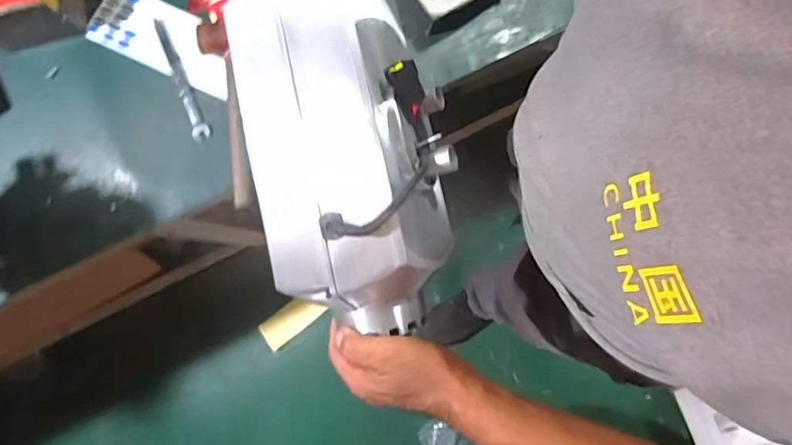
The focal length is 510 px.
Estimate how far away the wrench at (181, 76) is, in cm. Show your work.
Edge pixels: (162, 21), (204, 141)
Real size parallel to the image plane ~ 19.1 cm
Apparent size = sqrt((204 - 162)**2 + (141 - 21)**2) = 127 px
Depth = focal length * real size / apparent size = 510 * 19.1 / 127 = 76.7 cm
